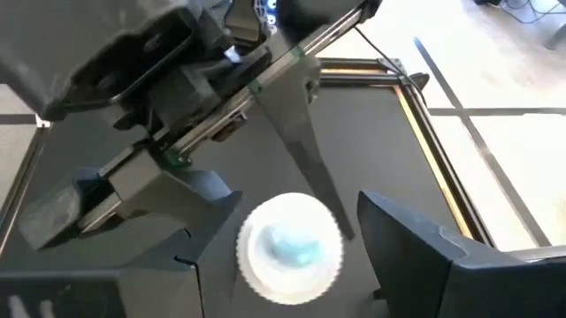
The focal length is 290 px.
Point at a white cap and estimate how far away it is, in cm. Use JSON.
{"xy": [289, 248], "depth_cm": 8.7}
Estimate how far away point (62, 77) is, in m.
0.082
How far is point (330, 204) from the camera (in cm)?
12.7
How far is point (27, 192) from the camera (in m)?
0.440
